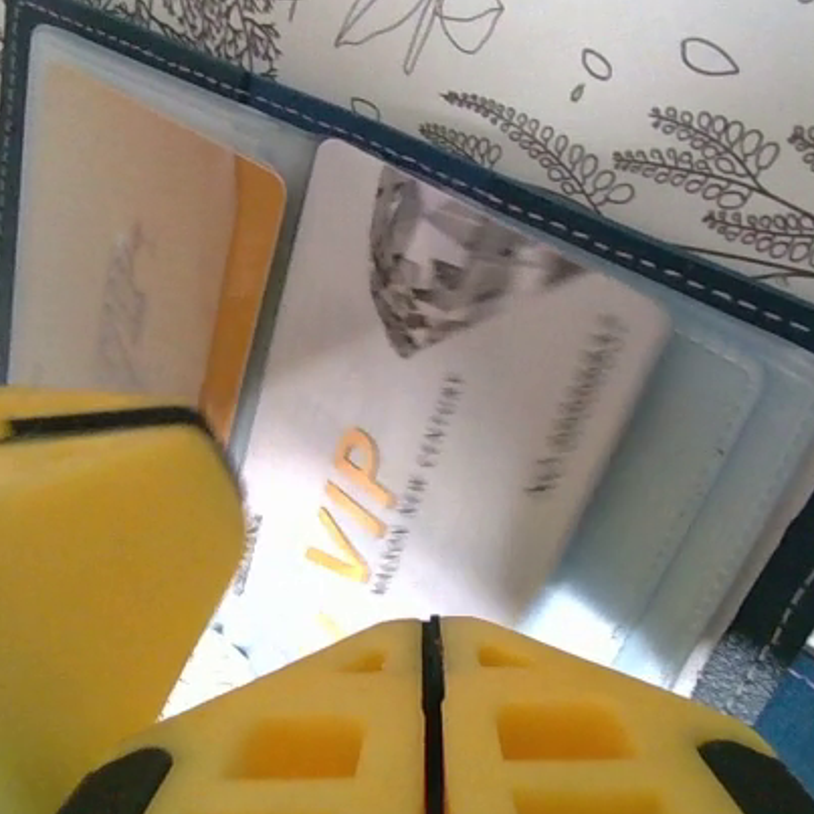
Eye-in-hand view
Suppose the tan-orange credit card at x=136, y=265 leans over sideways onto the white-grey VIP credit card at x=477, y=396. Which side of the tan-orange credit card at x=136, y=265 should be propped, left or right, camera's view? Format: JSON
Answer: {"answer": "right"}
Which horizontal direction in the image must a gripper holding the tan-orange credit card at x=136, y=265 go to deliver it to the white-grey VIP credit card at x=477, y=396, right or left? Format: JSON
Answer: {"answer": "right"}
